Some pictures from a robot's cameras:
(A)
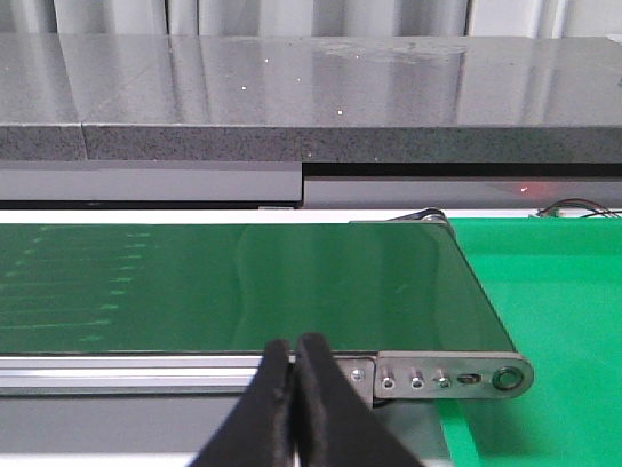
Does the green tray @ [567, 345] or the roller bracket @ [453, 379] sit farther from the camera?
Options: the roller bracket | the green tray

the green tray

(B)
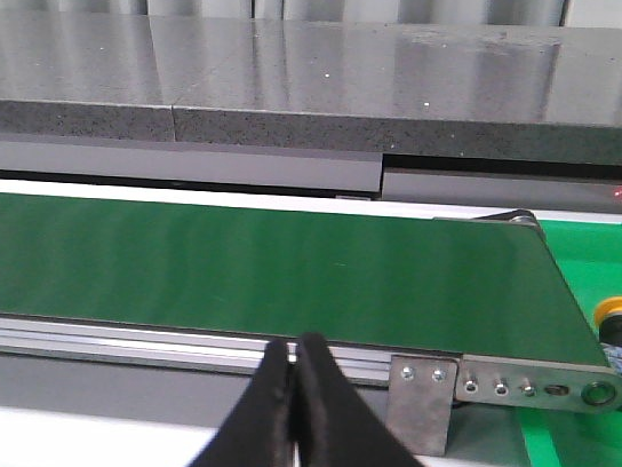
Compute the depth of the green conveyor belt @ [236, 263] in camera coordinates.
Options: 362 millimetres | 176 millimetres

362 millimetres

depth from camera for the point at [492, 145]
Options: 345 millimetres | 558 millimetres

558 millimetres

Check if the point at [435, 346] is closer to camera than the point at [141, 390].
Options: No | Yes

Yes

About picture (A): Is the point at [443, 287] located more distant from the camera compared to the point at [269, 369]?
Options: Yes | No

Yes

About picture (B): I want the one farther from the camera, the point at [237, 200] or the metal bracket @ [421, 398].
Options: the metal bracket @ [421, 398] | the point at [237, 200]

the point at [237, 200]

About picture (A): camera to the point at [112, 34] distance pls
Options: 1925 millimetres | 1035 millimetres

1035 millimetres

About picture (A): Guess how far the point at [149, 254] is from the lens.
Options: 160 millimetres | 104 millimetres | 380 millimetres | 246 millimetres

380 millimetres

